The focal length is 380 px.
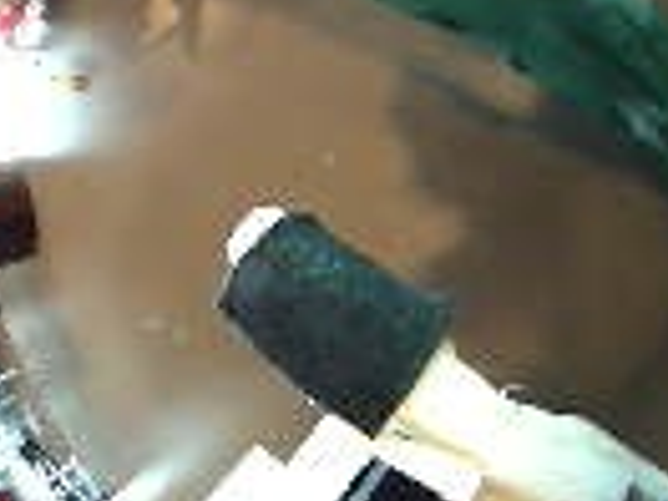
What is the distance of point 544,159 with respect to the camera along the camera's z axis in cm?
12.5

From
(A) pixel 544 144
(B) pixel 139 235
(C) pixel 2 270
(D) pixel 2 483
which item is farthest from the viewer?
(D) pixel 2 483

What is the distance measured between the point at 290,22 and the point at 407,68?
5.6 cm

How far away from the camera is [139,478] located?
1.232 feet

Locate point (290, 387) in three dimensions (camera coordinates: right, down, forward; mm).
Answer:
(-22, 77, 212)

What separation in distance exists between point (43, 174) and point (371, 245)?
0.318 m

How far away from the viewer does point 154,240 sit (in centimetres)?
23.0

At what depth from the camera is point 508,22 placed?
80 millimetres

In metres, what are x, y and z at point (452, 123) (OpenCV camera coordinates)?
(0.045, -0.044, 0.135)

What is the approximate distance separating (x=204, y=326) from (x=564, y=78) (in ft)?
0.722

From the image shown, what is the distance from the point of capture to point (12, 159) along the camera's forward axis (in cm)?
31.3

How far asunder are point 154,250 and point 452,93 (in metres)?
0.199

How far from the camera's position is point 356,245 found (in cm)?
16.8

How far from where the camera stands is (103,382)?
0.335 m

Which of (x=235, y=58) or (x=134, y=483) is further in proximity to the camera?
(x=134, y=483)

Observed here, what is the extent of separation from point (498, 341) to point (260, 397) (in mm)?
141

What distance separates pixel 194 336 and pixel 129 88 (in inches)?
6.62

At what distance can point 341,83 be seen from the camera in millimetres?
147

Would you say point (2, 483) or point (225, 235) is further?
point (2, 483)

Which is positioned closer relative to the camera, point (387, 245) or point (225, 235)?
point (387, 245)

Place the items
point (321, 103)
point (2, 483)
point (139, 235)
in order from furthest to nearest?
point (2, 483), point (139, 235), point (321, 103)

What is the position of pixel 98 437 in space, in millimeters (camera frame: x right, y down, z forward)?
(-275, 248, 401)

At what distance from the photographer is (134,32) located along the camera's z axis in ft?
0.610
